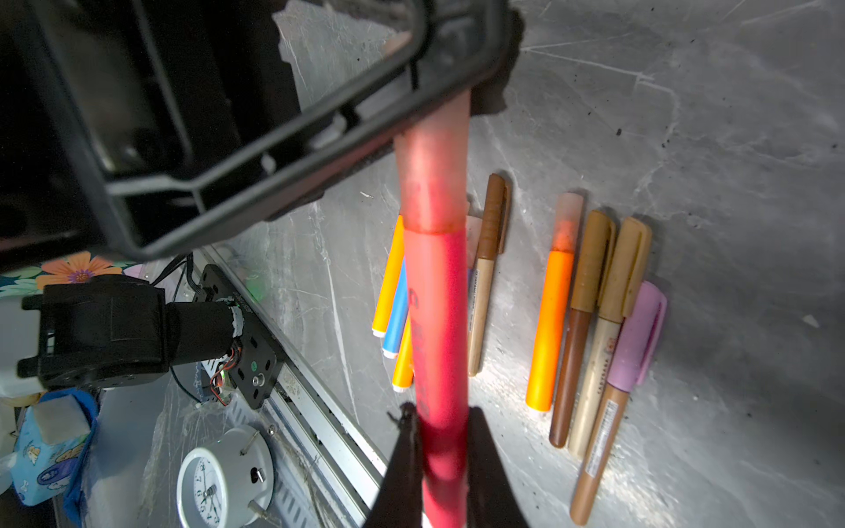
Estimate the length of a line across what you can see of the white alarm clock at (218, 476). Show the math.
Real size ≈ 9.3 cm
Edges: (178, 476), (273, 476)
Apparent size = 273 − 178 = 95 px
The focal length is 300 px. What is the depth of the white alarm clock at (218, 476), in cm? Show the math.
Distance = focal length × real size ÷ apparent size = 300 × 9.3 ÷ 95 = 29.4 cm
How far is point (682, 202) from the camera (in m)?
0.169
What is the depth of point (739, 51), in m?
0.163
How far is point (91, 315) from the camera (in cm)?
24.9
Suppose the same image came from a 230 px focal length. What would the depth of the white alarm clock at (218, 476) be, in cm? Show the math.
Distance = focal length × real size ÷ apparent size = 230 × 9.3 ÷ 95 = 22.5 cm
